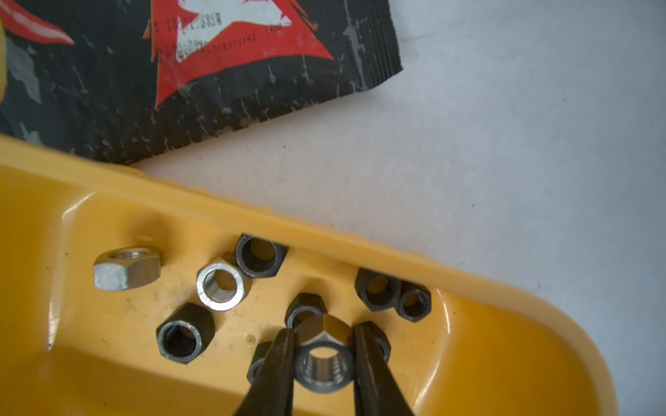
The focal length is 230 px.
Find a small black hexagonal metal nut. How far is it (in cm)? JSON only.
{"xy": [306, 305], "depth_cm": 11.8}
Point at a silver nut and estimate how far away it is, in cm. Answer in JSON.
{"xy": [126, 267], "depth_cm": 10.1}
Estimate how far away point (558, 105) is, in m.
0.119
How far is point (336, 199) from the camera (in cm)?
12.3
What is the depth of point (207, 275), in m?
0.115
